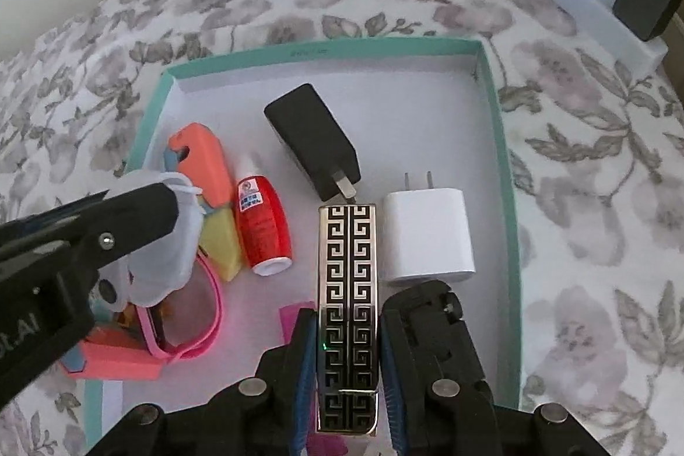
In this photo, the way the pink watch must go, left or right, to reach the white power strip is right.
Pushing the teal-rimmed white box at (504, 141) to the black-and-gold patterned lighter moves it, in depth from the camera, closer
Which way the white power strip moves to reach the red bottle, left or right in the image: left.
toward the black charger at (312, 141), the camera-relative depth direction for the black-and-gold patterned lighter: farther
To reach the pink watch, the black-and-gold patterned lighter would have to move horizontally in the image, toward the left.
